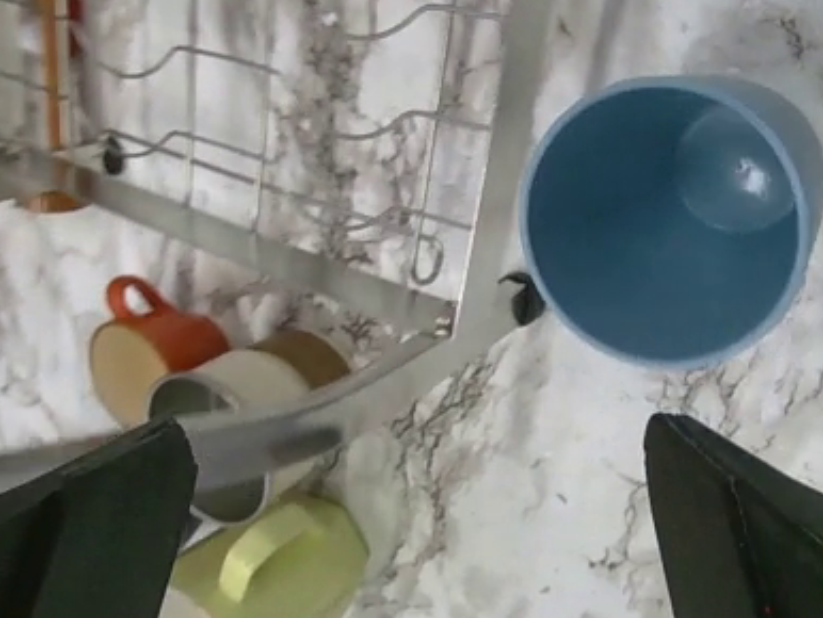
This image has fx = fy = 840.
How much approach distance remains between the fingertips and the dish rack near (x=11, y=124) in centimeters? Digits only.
28
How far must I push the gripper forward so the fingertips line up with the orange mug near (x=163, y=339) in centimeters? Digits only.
19
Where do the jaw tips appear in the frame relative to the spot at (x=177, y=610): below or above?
above
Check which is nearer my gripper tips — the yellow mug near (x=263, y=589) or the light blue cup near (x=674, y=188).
light blue cup
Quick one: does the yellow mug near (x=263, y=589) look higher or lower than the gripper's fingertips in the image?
lower
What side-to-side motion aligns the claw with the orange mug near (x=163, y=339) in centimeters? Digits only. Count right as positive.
-14
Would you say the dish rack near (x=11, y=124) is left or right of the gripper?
left
